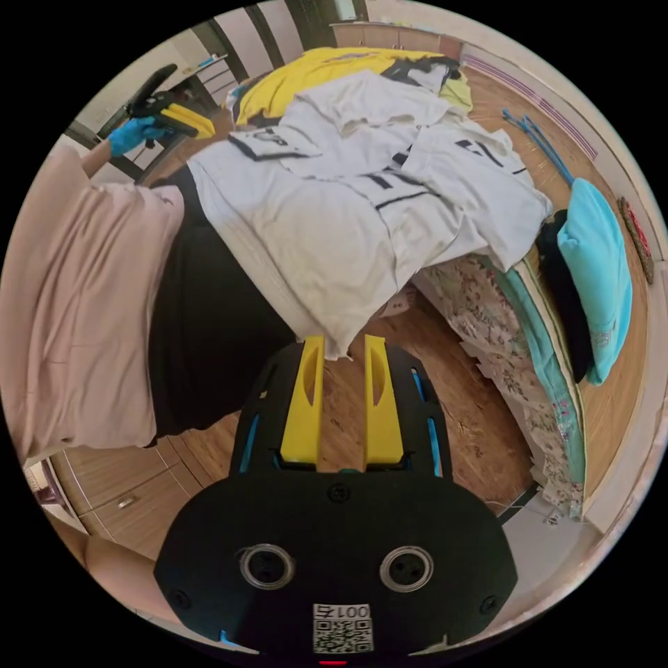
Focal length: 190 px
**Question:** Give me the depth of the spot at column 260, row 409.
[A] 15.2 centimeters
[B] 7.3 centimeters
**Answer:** [B] 7.3 centimeters

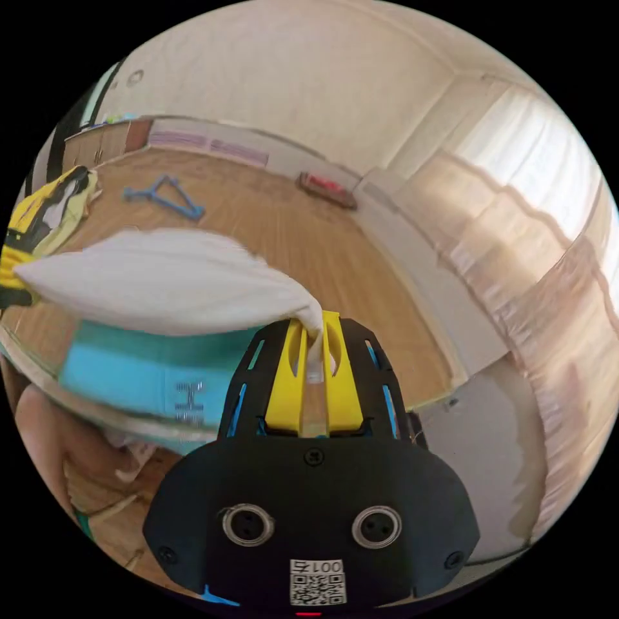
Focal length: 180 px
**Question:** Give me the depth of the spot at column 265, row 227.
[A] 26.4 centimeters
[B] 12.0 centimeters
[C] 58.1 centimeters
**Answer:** [C] 58.1 centimeters

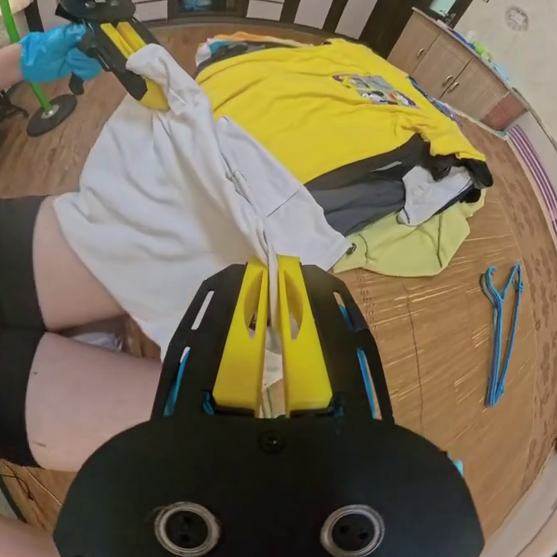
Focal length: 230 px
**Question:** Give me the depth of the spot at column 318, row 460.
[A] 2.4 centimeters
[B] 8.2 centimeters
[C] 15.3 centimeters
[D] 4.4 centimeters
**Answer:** [D] 4.4 centimeters

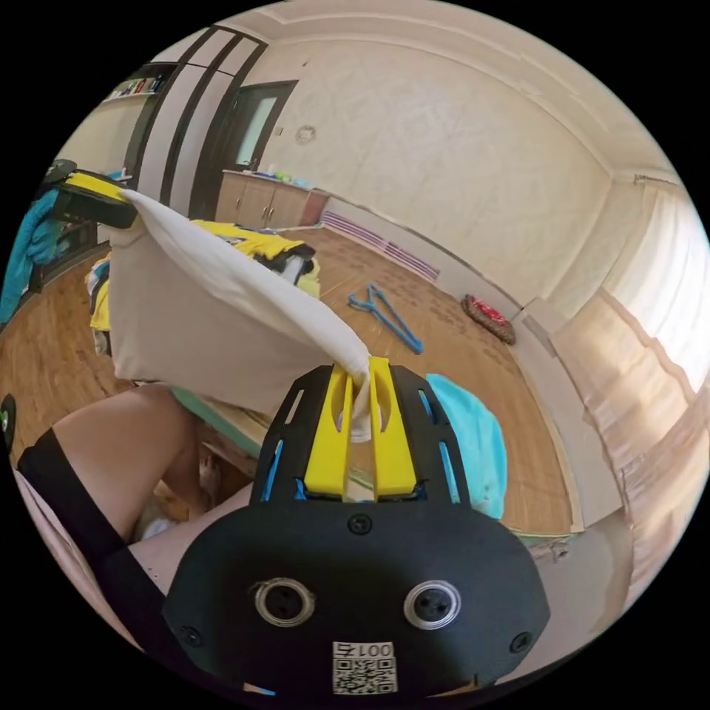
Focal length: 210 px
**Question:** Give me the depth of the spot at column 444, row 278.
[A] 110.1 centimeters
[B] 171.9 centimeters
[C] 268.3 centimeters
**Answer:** [B] 171.9 centimeters

